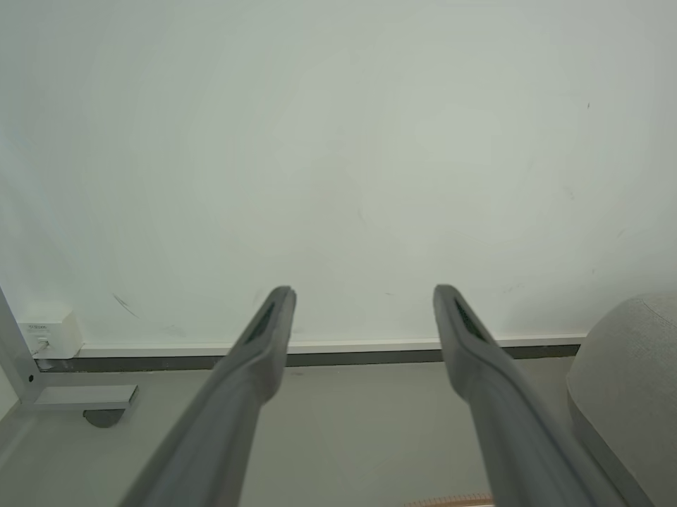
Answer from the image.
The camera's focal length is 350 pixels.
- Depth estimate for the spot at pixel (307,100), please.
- 568 mm
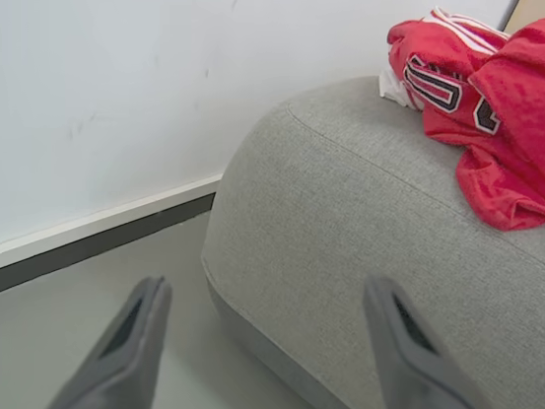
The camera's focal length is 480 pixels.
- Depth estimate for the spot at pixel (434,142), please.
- 434 mm
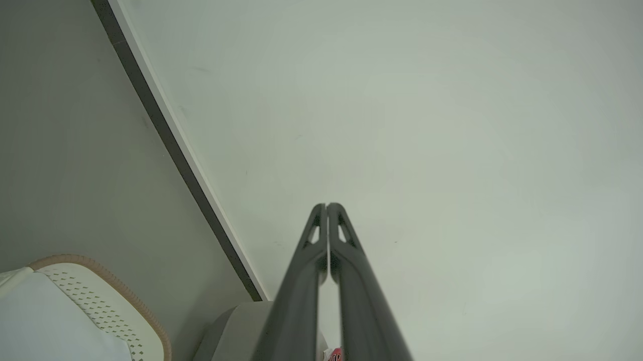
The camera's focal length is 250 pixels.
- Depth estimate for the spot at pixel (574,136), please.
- 581 mm
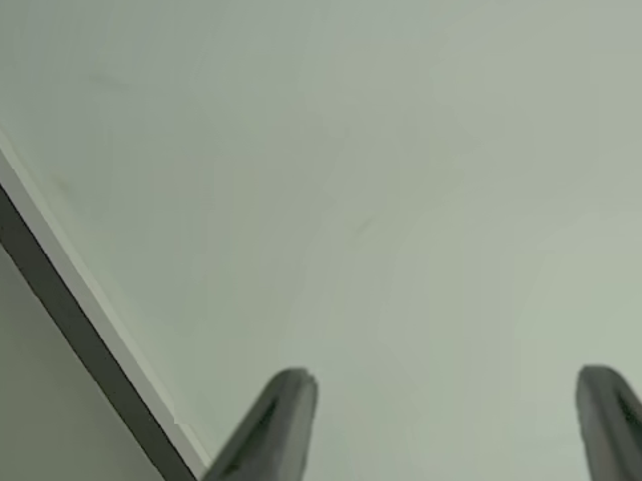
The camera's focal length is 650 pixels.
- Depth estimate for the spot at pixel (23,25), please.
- 655 mm
